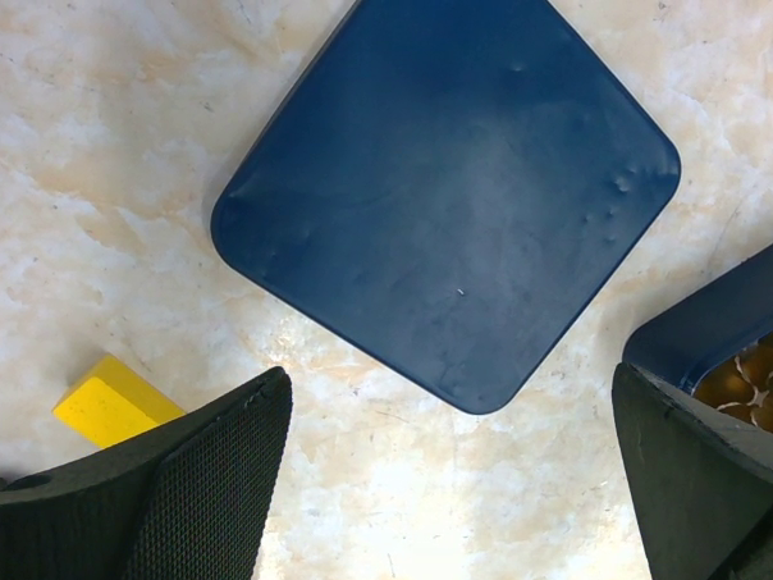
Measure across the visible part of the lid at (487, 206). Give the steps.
Physical size ≈ 18.6 cm
Edges: (305, 71), (599, 290)
Apparent size = √((599 - 305)² + (290 - 71)²) = 367 px
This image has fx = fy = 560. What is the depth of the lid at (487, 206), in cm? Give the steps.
Distance = focal length · physical size / apparent size = 560 · 18.6 / 367 = 28.4 cm
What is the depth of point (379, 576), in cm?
34.1
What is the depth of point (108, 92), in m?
0.224
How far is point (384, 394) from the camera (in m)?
0.303
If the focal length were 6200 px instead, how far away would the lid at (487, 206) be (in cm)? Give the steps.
Distance = focal length · physical size / apparent size = 6200 · 18.6 / 367 = 314.2 cm
